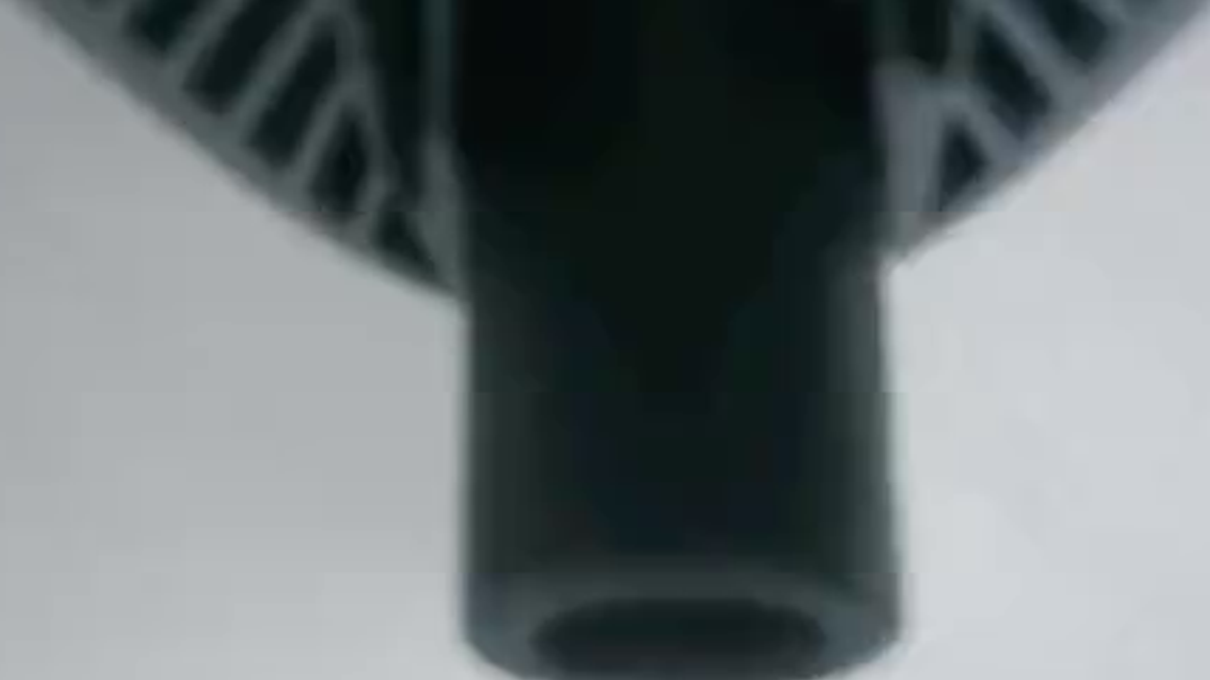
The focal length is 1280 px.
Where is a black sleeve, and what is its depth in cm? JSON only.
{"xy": [675, 455], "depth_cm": 6.5}
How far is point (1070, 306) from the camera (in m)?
0.20
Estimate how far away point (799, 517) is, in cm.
6.5
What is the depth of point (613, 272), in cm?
6.8
